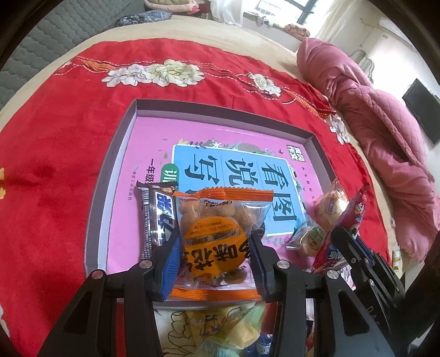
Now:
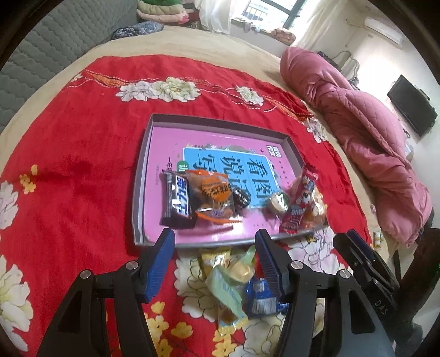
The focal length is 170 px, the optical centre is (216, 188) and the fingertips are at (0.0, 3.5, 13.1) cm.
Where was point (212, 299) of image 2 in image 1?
out of view
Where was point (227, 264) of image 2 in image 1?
[223, 323]
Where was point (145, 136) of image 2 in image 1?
[119, 127]
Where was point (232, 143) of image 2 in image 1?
[243, 140]
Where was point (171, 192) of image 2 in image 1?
[149, 216]
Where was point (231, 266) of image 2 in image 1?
[230, 328]
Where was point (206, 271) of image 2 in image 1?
[193, 332]
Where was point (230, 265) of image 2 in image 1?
[227, 326]
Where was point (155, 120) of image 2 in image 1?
[140, 107]
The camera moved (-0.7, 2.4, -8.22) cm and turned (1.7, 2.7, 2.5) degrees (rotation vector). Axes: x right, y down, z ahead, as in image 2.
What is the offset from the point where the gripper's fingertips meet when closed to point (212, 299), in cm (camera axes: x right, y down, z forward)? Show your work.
Match in image 1: out of view, so can't triangulate
Depth ≈ 17.3 cm
Right of the camera ≈ -0.4 cm
Down from the camera ≈ 13.5 cm
From the fingertips = (right, down, depth) - fingertips = (-0.4, 13.5, 17.3) - (0.0, 3.5, 13.1) = (-0.4, 10.0, 4.2) cm
Between the fingers? no
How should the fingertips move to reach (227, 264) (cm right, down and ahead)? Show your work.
Match in image 1: (223, 323)
Lens distortion: too large to triangulate
Depth ≈ 18.6 cm
Right of the camera ≈ 1.2 cm
Down from the camera ≈ 9.0 cm
From the fingertips = (right, down, depth) - fingertips = (1.2, 9.0, 18.6) - (0.0, 3.5, 13.1) = (1.2, 5.5, 5.5) cm
Between the fingers? no
